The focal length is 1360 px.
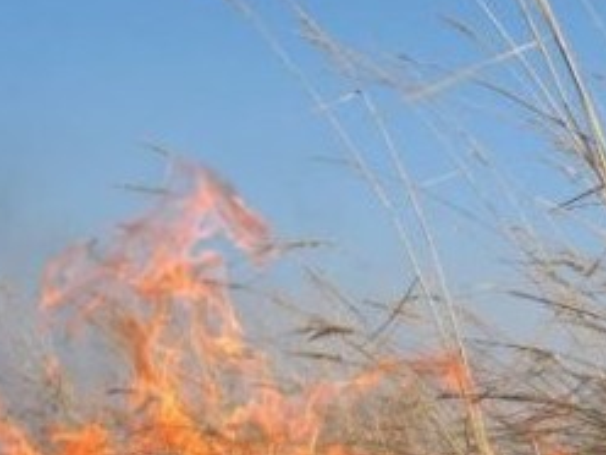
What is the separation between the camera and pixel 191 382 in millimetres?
3371

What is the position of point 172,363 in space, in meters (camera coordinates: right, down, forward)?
(-0.31, 0.33, 3.33)

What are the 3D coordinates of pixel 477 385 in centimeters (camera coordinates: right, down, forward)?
(40, 36, 309)

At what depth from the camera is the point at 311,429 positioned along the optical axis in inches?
128

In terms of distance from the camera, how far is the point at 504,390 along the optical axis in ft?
10.2

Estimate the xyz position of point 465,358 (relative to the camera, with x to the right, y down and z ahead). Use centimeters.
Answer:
(36, 29, 303)

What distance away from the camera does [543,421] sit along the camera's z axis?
299 centimetres

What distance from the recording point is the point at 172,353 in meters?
3.33

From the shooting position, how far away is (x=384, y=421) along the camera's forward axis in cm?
338

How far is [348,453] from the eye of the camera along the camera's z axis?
293cm

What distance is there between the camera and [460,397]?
2.84 m

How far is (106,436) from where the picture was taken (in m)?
3.30
